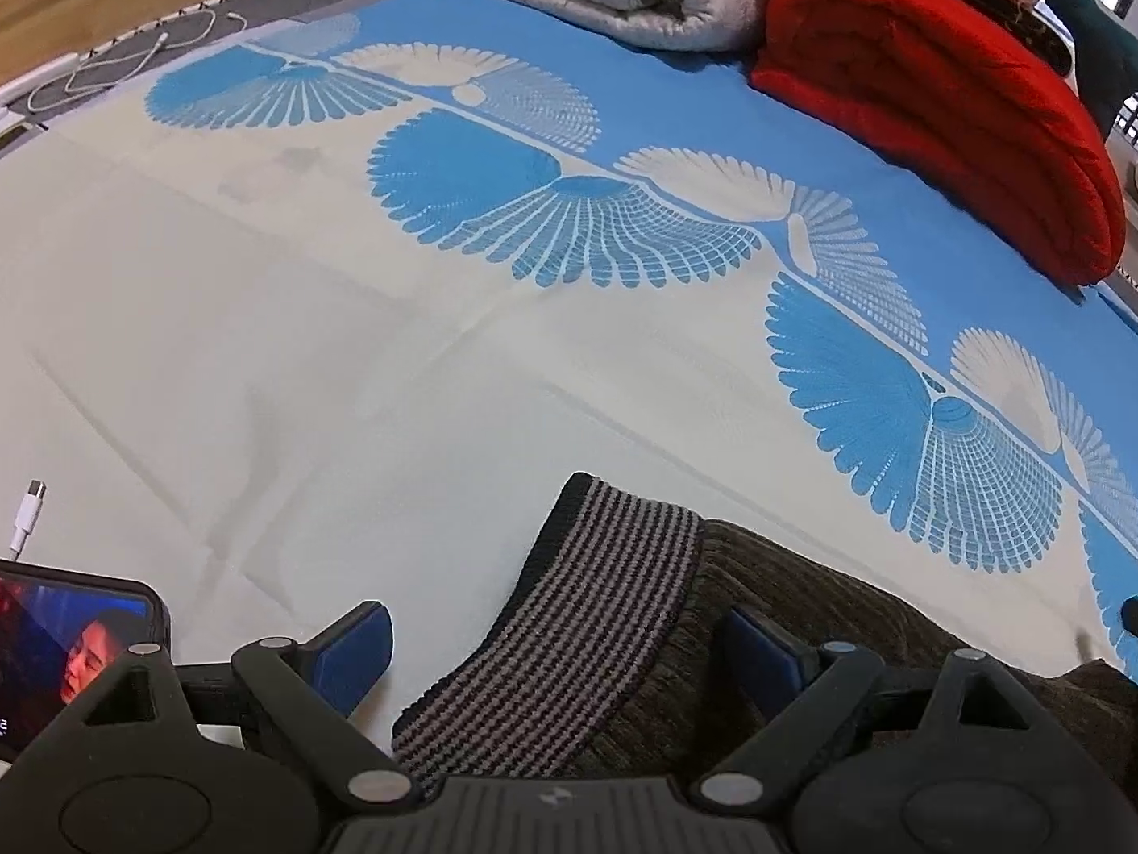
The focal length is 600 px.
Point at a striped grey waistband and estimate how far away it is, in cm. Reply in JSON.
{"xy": [587, 618], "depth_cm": 15.6}
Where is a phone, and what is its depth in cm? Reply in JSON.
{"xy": [59, 621], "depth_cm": 15.7}
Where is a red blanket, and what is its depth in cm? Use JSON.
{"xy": [874, 50], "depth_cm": 51.5}
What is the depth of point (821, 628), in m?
0.174
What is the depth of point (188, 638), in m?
0.180
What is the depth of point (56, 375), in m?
0.219
